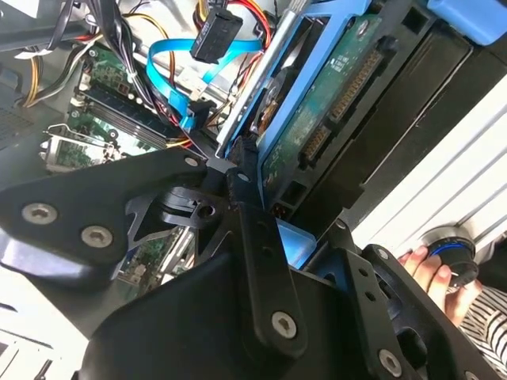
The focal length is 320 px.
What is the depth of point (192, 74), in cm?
27.5
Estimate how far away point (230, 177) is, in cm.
11.5
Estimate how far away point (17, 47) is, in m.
0.206
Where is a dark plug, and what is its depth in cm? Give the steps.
Position in the image: (218, 35)
Edge pixels: (200, 29), (230, 44)
Span in pixels = sqrt((230 - 200)**2 + (44 - 29)**2) = 34 px
Real span ~ 1.5 cm
Distance from the camera = focal length * real span / span in pixels = 320 * 1.5 / 34 = 14.1 cm
